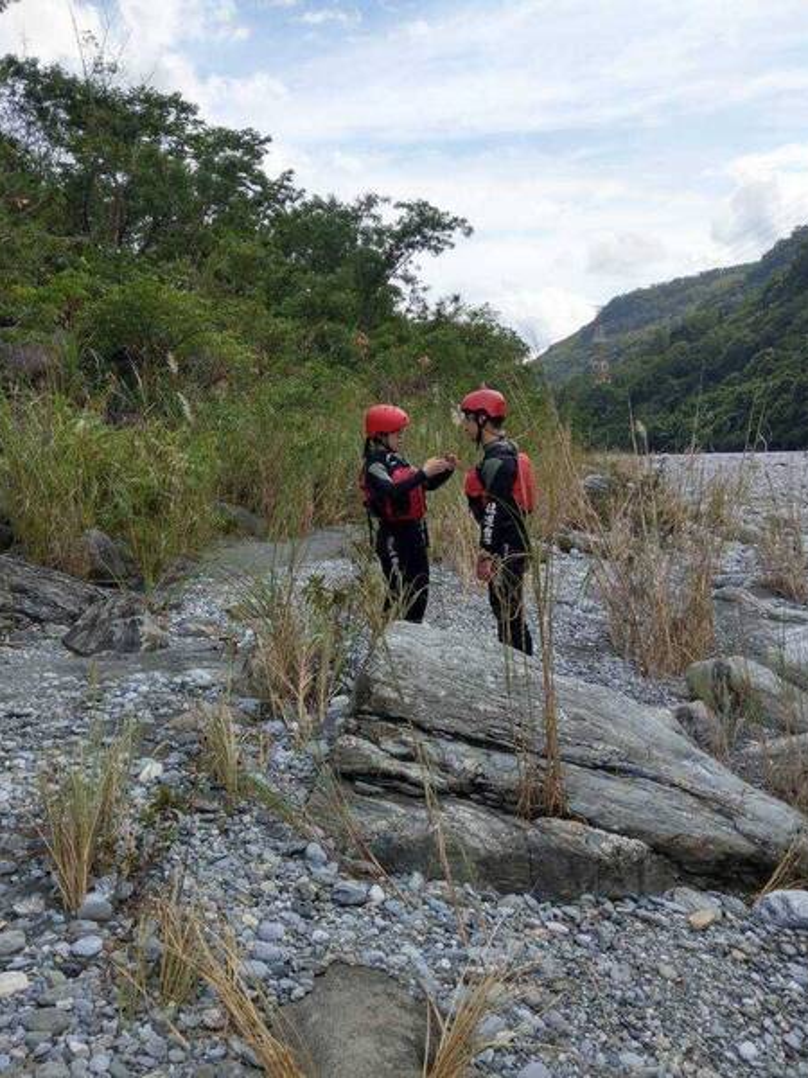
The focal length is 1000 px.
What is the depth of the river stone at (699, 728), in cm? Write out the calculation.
Edges: (677, 704), (725, 753)
Physical span ≈ 35.5 cm
Span in the image = √((725 - 677)² + (753 - 704)²) = 69 px
Depth = focal length · physical span / span in the image = 1000 · 35.5 / 69 = 514.5 cm
